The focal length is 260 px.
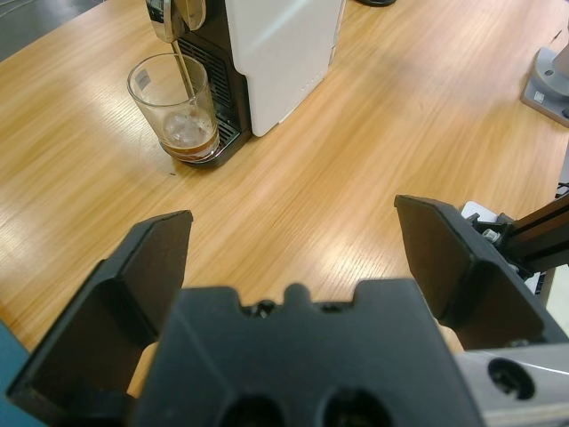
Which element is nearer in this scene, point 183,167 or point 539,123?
point 183,167

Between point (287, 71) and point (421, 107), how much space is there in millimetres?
229

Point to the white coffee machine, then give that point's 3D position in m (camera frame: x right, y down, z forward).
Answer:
(280,53), at (-0.011, -0.190, 0.283)

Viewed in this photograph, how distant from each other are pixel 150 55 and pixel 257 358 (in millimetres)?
518

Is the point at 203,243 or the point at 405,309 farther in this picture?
the point at 203,243

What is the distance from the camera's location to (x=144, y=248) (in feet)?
0.28

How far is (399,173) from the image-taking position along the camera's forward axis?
0.36 metres

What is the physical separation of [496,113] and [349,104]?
0.794 ft

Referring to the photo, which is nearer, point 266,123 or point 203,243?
point 203,243

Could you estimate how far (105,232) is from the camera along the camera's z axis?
0.30m

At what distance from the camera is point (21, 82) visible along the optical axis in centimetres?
37.3

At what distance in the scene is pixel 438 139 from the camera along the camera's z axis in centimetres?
38.9

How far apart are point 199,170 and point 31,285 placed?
0.21 meters

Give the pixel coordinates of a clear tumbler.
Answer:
[175, 107]

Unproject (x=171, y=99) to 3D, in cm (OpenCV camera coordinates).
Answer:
(-13.3, -14.7, 29.4)

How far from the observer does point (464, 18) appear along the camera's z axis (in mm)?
524

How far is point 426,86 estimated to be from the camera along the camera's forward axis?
431 millimetres

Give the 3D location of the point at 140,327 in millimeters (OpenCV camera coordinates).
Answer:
(-46, 30, 81)

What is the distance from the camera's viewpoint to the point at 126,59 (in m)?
0.41
